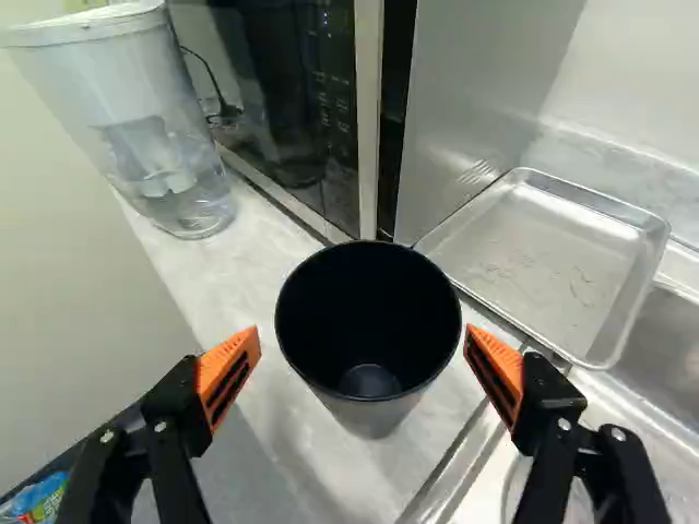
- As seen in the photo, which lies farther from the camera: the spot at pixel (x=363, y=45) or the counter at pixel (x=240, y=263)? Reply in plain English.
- I'd go with the counter at pixel (x=240, y=263).
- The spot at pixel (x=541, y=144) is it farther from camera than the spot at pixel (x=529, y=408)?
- yes
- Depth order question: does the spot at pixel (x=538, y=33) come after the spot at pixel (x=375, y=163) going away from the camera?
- yes
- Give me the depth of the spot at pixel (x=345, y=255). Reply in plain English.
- Estimated at 0.156m.
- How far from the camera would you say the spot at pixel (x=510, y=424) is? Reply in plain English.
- Depth: 0.125m.
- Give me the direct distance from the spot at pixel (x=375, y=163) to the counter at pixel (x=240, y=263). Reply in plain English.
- About 0.258m, straight-line.
